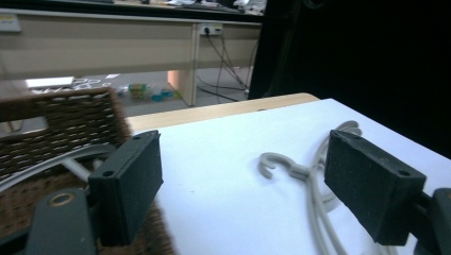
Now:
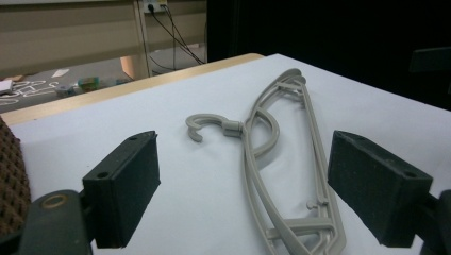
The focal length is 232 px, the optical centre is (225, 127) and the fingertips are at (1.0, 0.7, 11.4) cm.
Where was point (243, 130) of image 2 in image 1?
[309, 174]
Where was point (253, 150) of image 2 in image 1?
[321, 196]
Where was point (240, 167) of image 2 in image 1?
[307, 208]
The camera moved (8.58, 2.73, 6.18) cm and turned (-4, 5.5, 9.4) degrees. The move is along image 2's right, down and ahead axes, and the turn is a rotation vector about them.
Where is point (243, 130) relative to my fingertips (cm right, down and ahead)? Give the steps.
Same point in image 1: (309, 174)
Lens distortion: small
With the camera's turn undone = (309, 174) rotated by (4, -5.5, -9.4) degrees = (289, 144)
Disparity in x = 289 - 243 = 46 px
Pixels from centre = 289 - 225 = 64 px
Depth = (focal length × move right - pixels from centre × move ahead) / disparity = (232 × 8.58 - 64 × 6.18) / 46 = (1990.56 - 395.52) / 46 = 1595.04 / 46 = 34.7 cm
Right of the camera ≈ 2.6 cm
Down from the camera ≈ 0.3 cm
Offset = (right, down, depth) - fingertips = (2.6, 0.3, 34.7) - (1.0, 0.7, 11.4) = (1.6, -0.4, 23.3) cm
Is that point where the fingertips would close? no
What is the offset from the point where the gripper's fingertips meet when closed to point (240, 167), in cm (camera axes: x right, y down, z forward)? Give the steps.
Same point in image 1: (307, 208)
Lens distortion: small
With the camera's turn undone = (307, 208) rotated by (4, -5.5, -9.4) degrees = (292, 176)
Disparity in x = 292 - 240 = 52 px
Pixels from centre = 292 - 225 = 67 px
Depth = (focal length × move right - pixels from centre × move ahead) / disparity = (232 × 8.58 - 67 × 6.18) / 52 = (1990.56 - 414.06) / 52 = 1576.5 / 52 = 30.3 cm
Right of the camera = (x - centre x) × depth / focal length = (240 - 225) × 30.3 / 232 = 2.0 cm
Down from the camera = (y - centre y) × depth / focal length = (167 - 127) × 30.3 / 232 = 5.2 cm
Offset = (right, down, depth) - fingertips = (2.0, 5.2, 30.3) - (1.0, 0.7, 11.4) = (1.0, 4.5, 18.9) cm
Is that point where the fingertips would close? no
